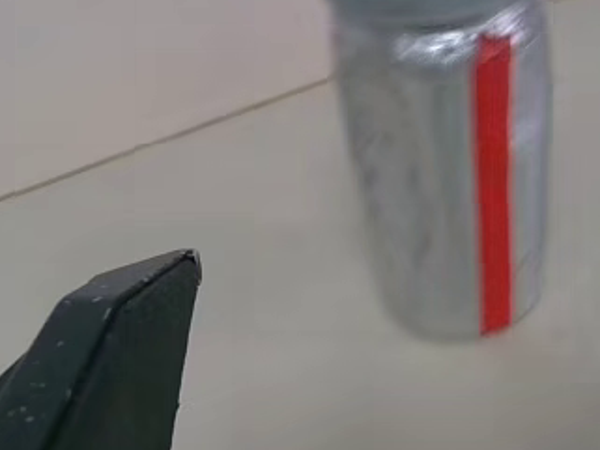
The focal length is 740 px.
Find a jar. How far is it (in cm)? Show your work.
Pixel: (440, 159)
Opposite edges: (347, 134), (552, 103)
Apparent span = √((552 - 347)² + (134 - 103)²) = 207 px
Physical span ≈ 5.5 cm
Distance from the camera = focal length · physical span / apparent span = 740 · 5.5 / 207 = 19.7 cm
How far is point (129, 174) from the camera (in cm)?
29.9
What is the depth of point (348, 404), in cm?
20.2
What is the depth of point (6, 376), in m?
0.07
